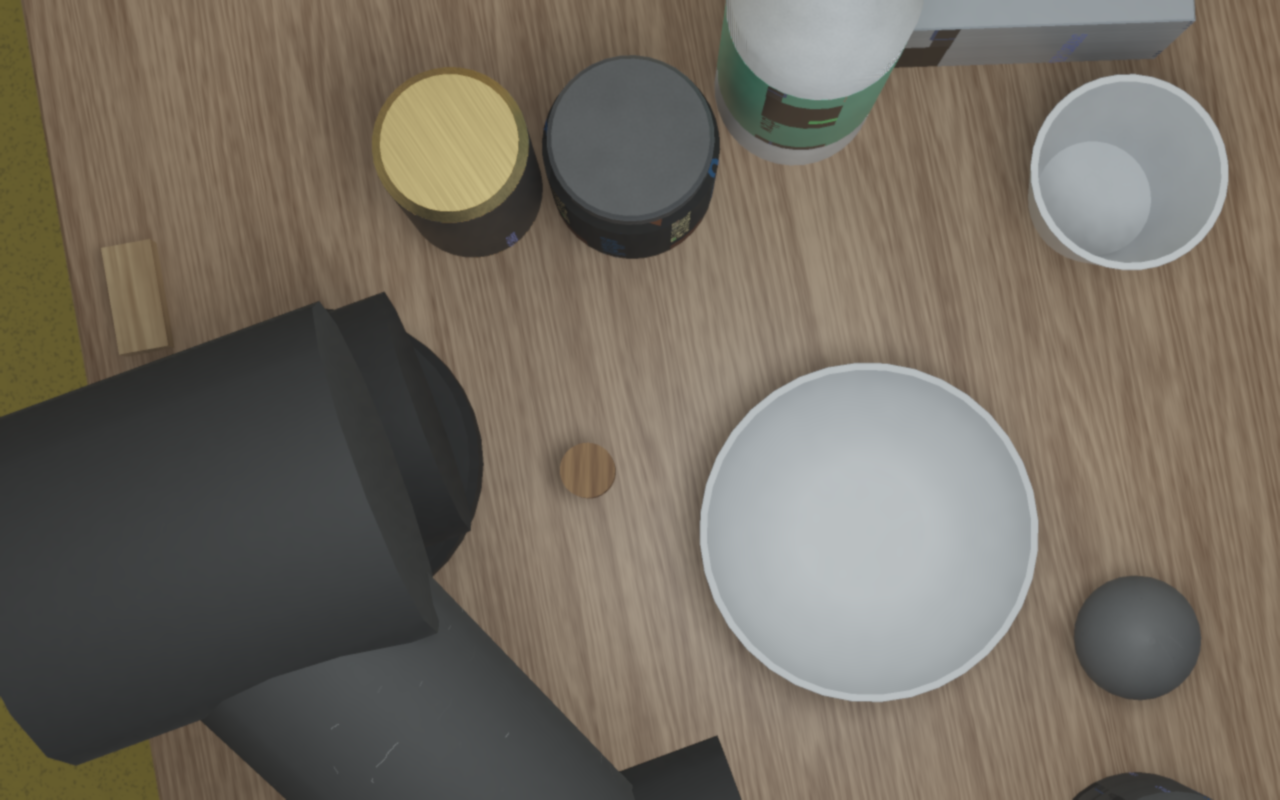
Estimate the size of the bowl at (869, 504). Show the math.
Physical size ≈ 15.2 cm
Edge pixels: (869, 364), (869, 700)
Size in the image = 700 - 364 = 336 px
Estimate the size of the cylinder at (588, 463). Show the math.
Physical size ≈ 2.5 cm
Edge pixels: (588, 443), (588, 498)
Size in the image = 498 - 443 = 55 px
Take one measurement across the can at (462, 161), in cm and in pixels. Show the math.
Physical size ≈ 6.4 cm
Edge pixels: (385, 187), (530, 139)
Size in the image = √((530 - 385)² + (187 - 139)²) = 153 px
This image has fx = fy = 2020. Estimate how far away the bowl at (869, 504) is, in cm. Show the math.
Depth = focal length × physical size / size in the image = 2020 × 15.2 / 336 = 91.4 cm
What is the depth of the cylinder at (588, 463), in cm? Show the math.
Depth = focal length × physical size / size in the image = 2020 × 2.5 / 55 = 91.8 cm
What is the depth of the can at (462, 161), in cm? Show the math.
Depth = focal length × physical size / size in the image = 2020 × 6.4 / 153 = 84.5 cm
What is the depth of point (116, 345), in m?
0.96
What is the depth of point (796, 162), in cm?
96.1
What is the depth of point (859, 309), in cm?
96.4
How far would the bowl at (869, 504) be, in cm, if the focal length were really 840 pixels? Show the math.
Depth = focal length × physical size / size in the image = 840 × 15.2 / 336 = 38.0 cm
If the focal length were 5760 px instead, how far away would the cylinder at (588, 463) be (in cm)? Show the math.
Depth = focal length × physical size / size in the image = 5760 × 2.5 / 55 = 261.8 cm
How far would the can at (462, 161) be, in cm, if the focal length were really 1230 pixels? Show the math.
Depth = focal length × physical size / size in the image = 1230 × 6.4 / 153 = 51.5 cm
